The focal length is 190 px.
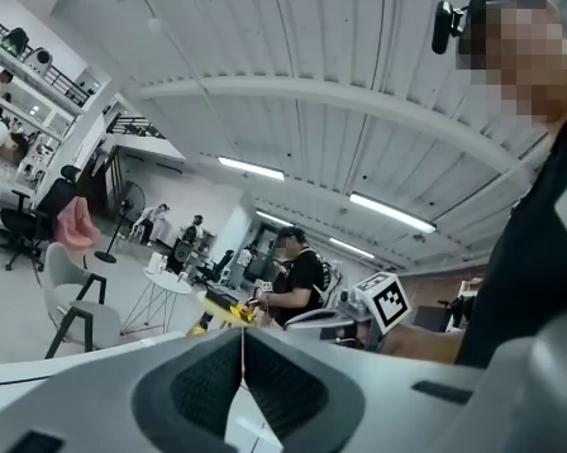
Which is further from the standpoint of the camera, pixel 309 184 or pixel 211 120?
pixel 309 184

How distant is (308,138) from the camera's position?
2451mm

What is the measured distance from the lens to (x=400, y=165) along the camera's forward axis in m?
2.181

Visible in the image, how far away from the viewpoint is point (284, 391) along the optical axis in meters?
0.072

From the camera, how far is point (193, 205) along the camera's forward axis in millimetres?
4261

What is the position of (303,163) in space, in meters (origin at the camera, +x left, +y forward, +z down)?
(-0.331, 3.053, -1.002)

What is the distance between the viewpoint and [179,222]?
4174 millimetres

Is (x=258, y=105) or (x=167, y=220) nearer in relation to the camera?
(x=258, y=105)

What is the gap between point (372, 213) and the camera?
3.566 metres

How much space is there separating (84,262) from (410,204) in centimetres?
465.0

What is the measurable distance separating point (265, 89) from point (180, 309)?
2895 mm

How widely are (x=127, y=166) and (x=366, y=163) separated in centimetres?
632.2

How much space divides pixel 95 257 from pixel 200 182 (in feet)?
9.656

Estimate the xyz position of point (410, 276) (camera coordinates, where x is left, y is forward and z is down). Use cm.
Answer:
(-335.4, 466.9, 124.7)

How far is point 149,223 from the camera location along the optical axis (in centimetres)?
380.7

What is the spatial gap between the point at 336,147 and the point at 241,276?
159.68 inches

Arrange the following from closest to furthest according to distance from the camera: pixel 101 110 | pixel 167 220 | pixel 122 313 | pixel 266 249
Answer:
pixel 122 313 < pixel 101 110 < pixel 167 220 < pixel 266 249

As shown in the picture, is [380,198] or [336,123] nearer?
[336,123]

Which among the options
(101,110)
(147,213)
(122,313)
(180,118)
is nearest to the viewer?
(122,313)

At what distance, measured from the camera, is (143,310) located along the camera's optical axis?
64.24 inches

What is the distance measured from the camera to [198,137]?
10.996 ft

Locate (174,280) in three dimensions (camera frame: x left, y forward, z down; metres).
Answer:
(0.949, 1.457, 0.480)

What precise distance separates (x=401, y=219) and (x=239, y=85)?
2560 mm
